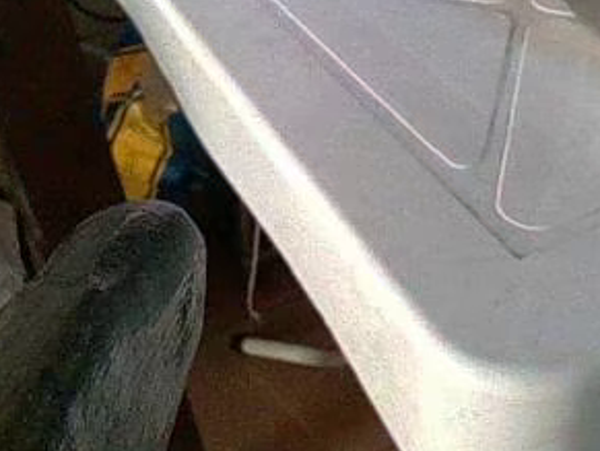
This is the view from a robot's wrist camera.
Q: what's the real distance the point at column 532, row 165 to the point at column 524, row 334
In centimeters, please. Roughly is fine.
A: 6cm
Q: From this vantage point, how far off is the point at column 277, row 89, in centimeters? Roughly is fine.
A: 23cm
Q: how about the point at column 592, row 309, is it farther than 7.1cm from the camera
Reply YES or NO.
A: YES
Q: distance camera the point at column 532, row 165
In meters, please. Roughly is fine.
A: 0.19m
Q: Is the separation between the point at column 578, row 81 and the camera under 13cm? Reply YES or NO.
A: NO
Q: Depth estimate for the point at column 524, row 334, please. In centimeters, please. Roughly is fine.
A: 15cm
